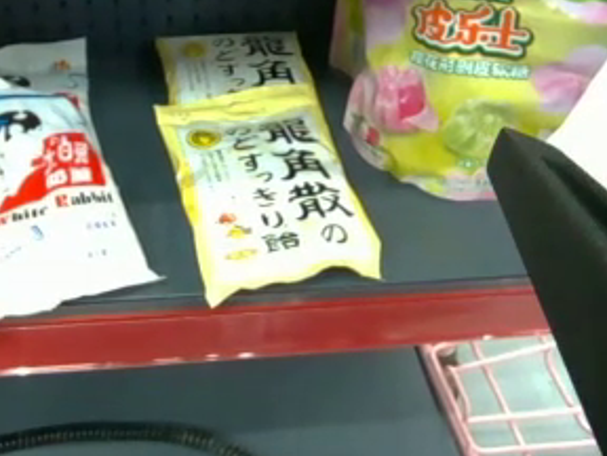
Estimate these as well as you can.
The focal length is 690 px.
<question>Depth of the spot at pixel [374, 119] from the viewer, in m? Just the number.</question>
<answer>0.551</answer>
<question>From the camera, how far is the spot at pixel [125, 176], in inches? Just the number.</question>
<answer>20.5</answer>
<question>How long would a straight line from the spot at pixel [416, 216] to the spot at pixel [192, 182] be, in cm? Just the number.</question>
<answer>17.1</answer>
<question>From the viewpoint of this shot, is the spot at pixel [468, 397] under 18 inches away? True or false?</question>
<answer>False.</answer>
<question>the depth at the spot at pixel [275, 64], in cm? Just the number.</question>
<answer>60.5</answer>
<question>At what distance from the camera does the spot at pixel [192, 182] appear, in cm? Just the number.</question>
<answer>50.7</answer>
